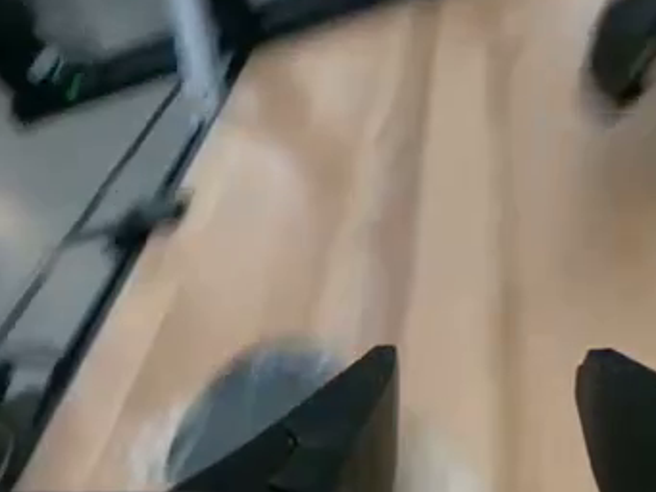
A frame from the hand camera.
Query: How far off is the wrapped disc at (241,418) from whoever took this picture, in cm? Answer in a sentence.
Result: The wrapped disc at (241,418) sits about 27.0 cm away.
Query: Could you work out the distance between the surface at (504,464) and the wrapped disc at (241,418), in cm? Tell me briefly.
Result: Straight line: 11.7 cm.
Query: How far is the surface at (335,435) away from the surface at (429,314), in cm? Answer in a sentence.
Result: It's about 20.5 cm.
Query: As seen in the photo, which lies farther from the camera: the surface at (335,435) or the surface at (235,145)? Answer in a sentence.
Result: It's the surface at (235,145).
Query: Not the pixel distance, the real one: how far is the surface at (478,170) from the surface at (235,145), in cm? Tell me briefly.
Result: roughly 21.6 cm
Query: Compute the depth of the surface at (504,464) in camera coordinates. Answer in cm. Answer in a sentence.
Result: The surface at (504,464) sits about 20.0 cm away.
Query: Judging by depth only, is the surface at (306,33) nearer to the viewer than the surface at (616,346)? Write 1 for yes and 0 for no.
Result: 0
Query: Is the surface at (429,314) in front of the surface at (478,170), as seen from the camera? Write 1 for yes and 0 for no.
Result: 1
